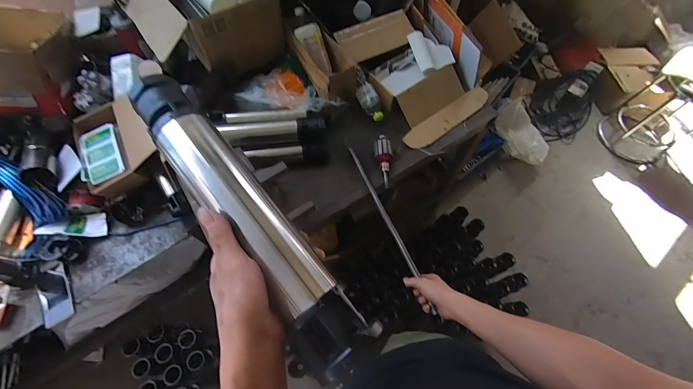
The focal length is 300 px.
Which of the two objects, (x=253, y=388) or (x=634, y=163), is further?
(x=634, y=163)

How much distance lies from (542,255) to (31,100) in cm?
219.2

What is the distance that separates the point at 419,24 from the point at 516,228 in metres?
1.178

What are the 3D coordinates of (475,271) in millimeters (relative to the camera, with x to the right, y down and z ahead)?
(483, 288, 1137)

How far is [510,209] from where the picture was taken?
5.654 ft

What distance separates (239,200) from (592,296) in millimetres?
1880

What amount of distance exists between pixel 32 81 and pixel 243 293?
110.4cm

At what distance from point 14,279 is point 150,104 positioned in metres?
0.915

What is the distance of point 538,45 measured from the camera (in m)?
2.133

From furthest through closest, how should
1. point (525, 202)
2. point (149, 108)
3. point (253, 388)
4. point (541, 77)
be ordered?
point (541, 77) > point (525, 202) > point (149, 108) > point (253, 388)

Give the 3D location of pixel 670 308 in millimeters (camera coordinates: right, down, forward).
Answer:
(1584, 557, 1482)

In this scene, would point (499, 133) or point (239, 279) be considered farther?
point (499, 133)

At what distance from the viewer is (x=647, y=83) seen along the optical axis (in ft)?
6.068

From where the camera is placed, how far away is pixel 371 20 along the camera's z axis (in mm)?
1026

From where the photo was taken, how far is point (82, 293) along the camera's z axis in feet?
2.731

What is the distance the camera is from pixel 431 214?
1.484m

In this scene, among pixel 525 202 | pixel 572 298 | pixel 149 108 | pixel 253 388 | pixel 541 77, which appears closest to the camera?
pixel 253 388

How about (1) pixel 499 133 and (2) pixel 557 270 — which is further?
(1) pixel 499 133

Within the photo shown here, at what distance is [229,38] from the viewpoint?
84.8cm

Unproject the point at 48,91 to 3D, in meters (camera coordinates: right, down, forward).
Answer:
(-0.880, -0.306, 0.895)

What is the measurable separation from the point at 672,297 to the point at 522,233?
747 millimetres

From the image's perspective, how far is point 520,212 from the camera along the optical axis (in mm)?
1711

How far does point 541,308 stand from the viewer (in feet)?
4.657
